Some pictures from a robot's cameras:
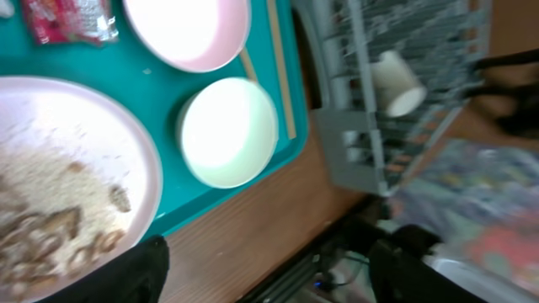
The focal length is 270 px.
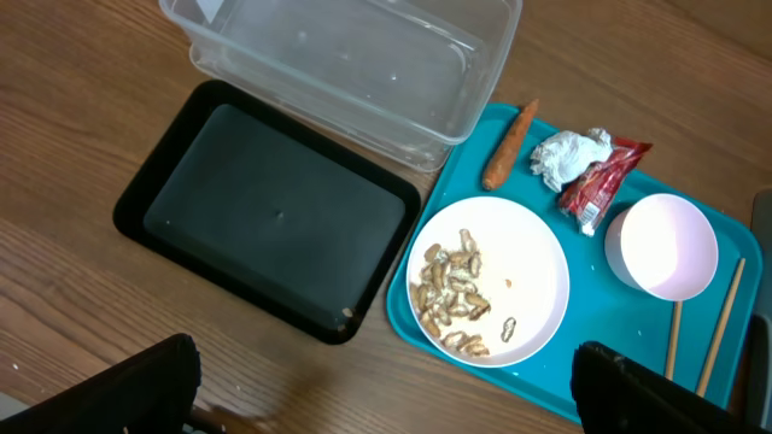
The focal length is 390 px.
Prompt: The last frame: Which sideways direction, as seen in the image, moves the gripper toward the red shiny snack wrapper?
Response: Right.

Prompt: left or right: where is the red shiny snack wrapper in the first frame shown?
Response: Left.

